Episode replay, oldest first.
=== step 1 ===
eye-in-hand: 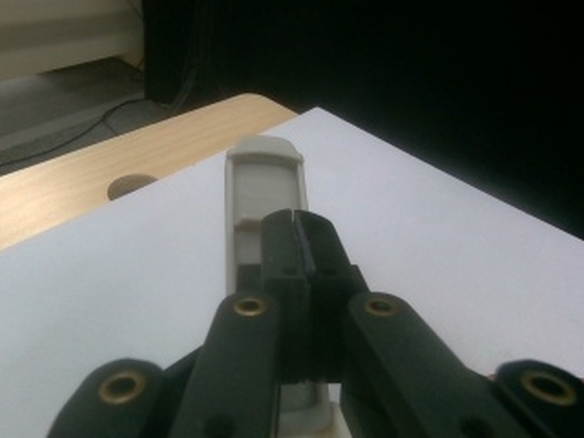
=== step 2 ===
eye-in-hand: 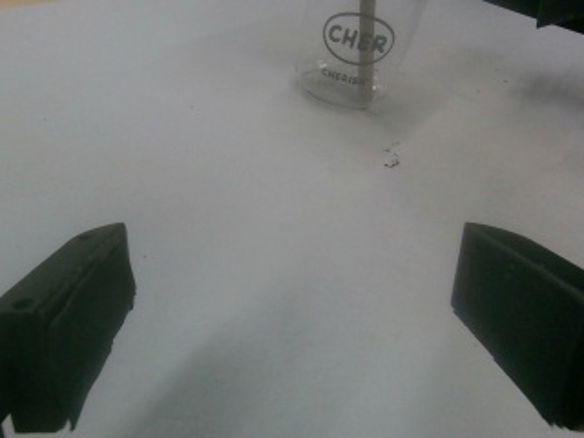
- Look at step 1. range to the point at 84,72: 180.2 centimetres.
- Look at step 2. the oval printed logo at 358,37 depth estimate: 24.0 centimetres.
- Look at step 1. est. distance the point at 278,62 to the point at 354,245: 84.6 centimetres.
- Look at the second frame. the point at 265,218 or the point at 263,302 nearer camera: The point at 263,302.
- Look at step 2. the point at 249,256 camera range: 17.8 centimetres.
